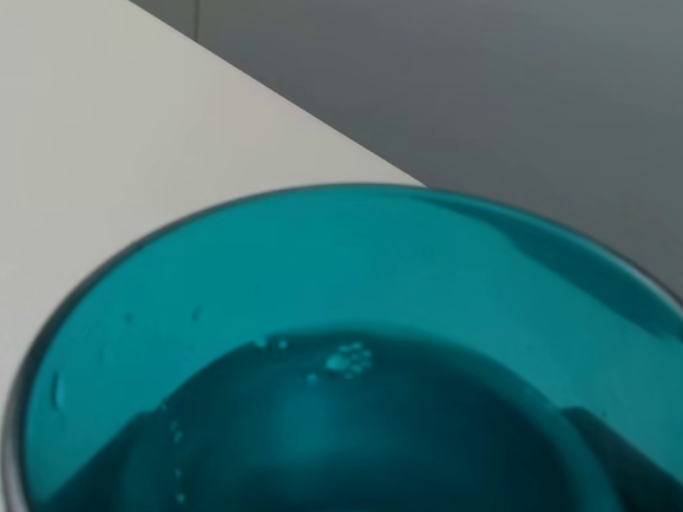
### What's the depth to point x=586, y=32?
0.309 m

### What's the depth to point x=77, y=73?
0.250 m

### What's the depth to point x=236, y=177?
0.223 m

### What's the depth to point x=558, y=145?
0.346 m

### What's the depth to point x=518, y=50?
0.332 m

